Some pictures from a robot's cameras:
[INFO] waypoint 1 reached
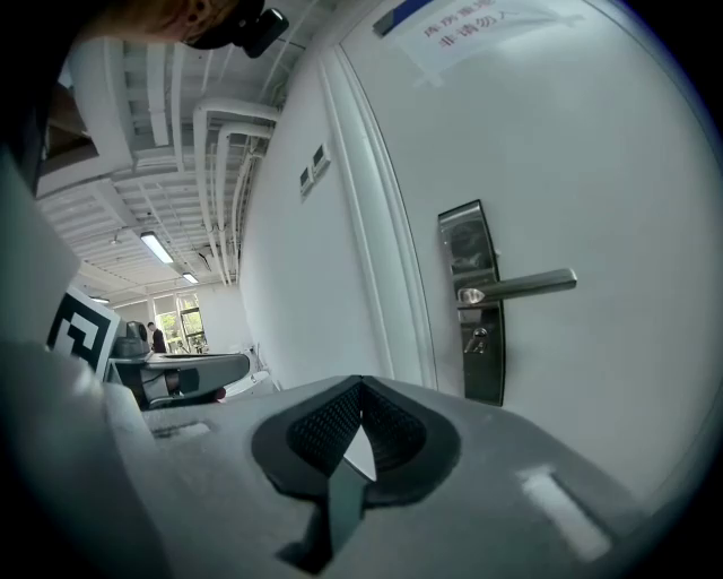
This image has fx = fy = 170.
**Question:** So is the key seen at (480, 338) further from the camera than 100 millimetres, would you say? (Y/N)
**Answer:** Y.

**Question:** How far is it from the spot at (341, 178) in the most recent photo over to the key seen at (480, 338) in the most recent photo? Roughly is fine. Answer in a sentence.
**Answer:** The distance separating the spot at (341, 178) in the most recent photo and the key seen at (480, 338) in the most recent photo is roughly 478 millimetres.

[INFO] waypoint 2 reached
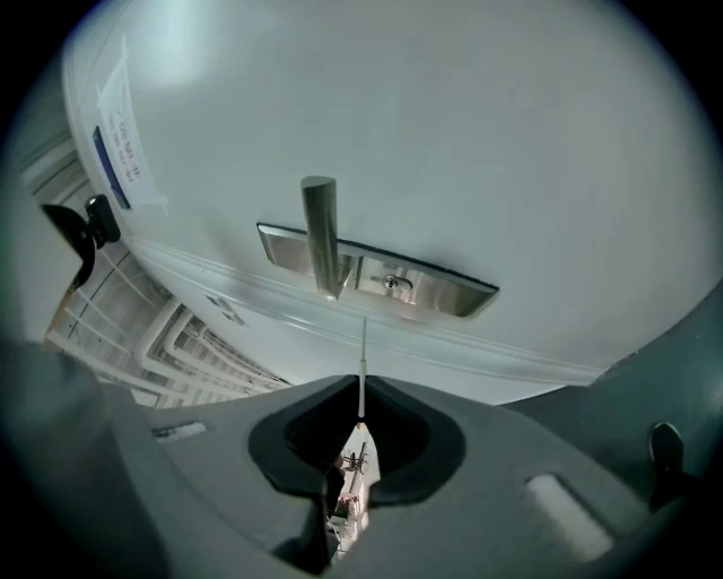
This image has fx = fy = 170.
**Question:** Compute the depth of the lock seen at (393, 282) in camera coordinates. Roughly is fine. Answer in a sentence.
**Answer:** The image puts the lock seen at (393, 282) at a depth of 211 millimetres.

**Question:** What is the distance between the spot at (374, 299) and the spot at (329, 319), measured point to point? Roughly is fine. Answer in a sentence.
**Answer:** The distance from the spot at (374, 299) to the spot at (329, 319) is 114 millimetres.

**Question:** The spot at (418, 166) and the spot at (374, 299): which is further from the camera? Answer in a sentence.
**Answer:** As for the spot at (418, 166) and the spot at (374, 299), the farther away is the spot at (374, 299).

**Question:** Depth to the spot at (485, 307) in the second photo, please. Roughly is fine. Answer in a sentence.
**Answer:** The range from the camera to the spot at (485, 307) in the second photo is 216 millimetres.

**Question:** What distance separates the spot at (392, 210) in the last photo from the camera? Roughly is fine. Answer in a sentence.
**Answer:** The distance from the camera to the spot at (392, 210) in the last photo is 153 millimetres.

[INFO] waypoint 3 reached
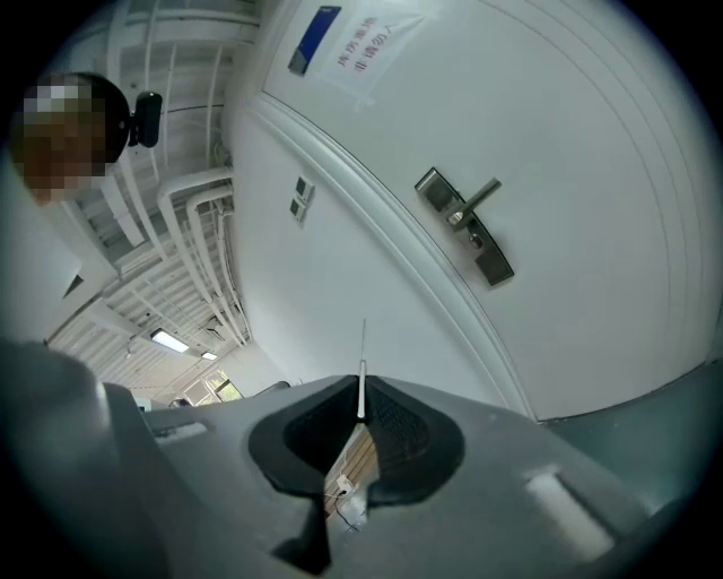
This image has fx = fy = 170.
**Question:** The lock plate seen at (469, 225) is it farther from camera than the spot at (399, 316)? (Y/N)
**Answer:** N.

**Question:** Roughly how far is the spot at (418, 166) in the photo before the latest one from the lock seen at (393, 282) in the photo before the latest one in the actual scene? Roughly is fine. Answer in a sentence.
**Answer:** Measured point to point, the spot at (418, 166) in the photo before the latest one and the lock seen at (393, 282) in the photo before the latest one are 130 millimetres apart.

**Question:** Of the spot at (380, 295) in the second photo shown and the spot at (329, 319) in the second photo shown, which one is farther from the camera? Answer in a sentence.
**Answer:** Between the spot at (329, 319) in the second photo shown and the spot at (380, 295) in the second photo shown, the greater distance from the camera belongs to the spot at (329, 319) in the second photo shown.

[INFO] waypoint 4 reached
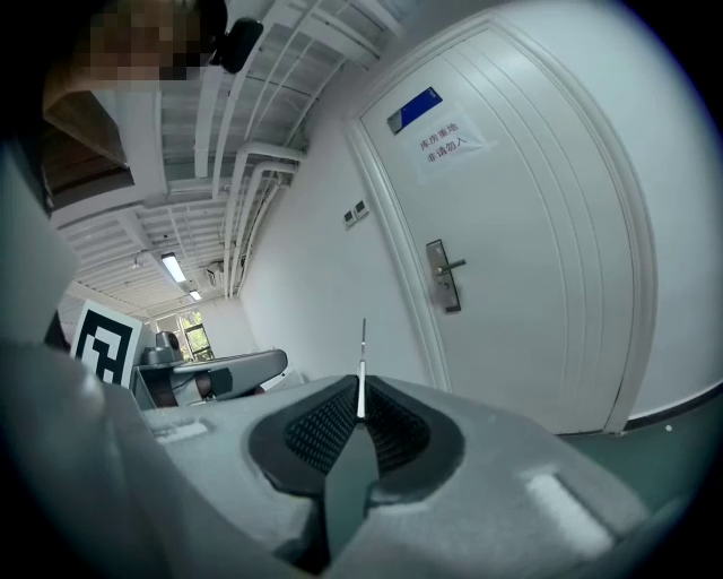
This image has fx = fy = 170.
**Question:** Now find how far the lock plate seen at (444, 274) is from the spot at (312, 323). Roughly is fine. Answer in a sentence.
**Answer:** The lock plate seen at (444, 274) lies at a distance from the spot at (312, 323) of about 1407 millimetres.

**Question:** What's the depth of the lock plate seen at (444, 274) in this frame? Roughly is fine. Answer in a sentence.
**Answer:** Seen from the camera, the lock plate seen at (444, 274) lies at a depth of 723 millimetres.

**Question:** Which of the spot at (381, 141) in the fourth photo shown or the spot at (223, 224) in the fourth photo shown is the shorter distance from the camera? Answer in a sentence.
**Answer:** Measured from the camera, the closer of the spot at (381, 141) in the fourth photo shown and the spot at (223, 224) in the fourth photo shown is the spot at (381, 141) in the fourth photo shown.

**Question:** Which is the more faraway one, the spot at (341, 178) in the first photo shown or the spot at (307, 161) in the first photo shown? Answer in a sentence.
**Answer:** Given the spot at (341, 178) in the first photo shown and the spot at (307, 161) in the first photo shown, the farther one from the lens is the spot at (307, 161) in the first photo shown.

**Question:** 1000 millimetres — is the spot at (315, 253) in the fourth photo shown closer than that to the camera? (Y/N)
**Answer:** N.

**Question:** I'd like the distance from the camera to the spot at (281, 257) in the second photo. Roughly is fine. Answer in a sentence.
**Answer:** The depth of the spot at (281, 257) in the second photo is 233 millimetres.

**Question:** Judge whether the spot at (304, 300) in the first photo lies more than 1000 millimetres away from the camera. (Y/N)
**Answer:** N.

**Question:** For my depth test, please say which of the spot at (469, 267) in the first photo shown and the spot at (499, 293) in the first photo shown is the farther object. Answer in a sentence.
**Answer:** In terms of distance to the camera, between the spot at (469, 267) in the first photo shown and the spot at (499, 293) in the first photo shown the larger belongs to the spot at (469, 267) in the first photo shown.

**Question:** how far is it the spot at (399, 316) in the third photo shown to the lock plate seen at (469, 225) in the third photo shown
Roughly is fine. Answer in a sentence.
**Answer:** The spot at (399, 316) in the third photo shown and the lock plate seen at (469, 225) in the third photo shown are 411 millimetres apart.

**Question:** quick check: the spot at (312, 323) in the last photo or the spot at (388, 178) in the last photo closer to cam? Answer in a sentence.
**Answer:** Weighing the spot at (312, 323) in the last photo against the spot at (388, 178) in the last photo for camera distance, the nearer is the spot at (388, 178) in the last photo.

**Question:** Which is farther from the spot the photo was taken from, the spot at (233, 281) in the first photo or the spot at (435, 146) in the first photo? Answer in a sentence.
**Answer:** Comparing the spot at (435, 146) in the first photo and the spot at (233, 281) in the first photo, the more distant object is the spot at (233, 281) in the first photo.

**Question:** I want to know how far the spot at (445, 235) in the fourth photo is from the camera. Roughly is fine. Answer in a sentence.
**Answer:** The z-distance from the camera to the spot at (445, 235) in the fourth photo is 684 millimetres.

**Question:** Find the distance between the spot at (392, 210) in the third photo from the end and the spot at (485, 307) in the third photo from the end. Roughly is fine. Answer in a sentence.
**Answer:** The distance from the spot at (392, 210) in the third photo from the end to the spot at (485, 307) in the third photo from the end is 190 millimetres.

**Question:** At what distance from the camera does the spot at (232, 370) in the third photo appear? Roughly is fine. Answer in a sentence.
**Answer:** The spot at (232, 370) in the third photo is at a depth of 3976 millimetres.

